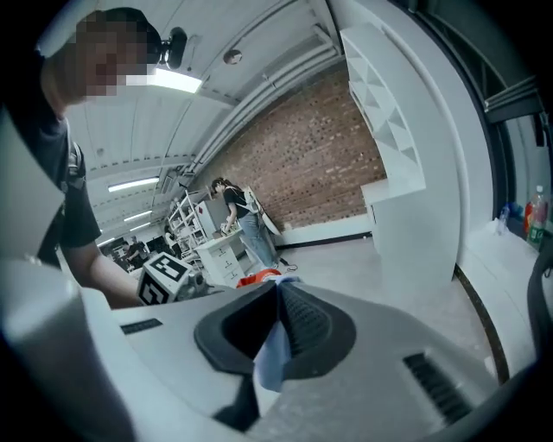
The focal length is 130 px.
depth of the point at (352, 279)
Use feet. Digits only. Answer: 4
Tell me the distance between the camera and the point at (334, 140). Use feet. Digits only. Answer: 5
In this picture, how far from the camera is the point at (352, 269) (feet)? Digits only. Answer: 4
